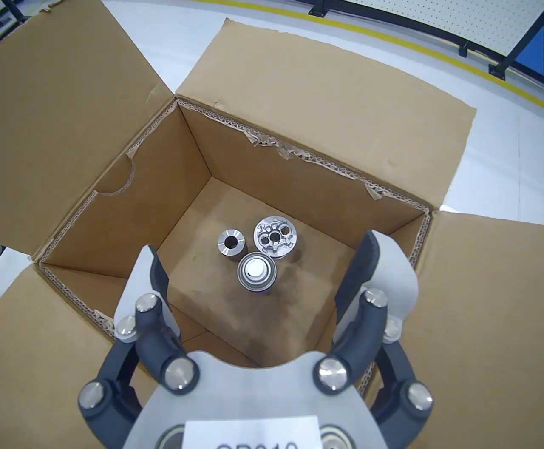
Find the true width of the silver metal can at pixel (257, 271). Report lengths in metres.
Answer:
0.049 m
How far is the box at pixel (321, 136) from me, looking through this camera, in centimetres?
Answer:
20.1 cm
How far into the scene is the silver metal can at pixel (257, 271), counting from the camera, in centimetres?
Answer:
25.6 cm
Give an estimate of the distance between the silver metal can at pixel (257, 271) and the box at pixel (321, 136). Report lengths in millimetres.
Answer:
170 mm
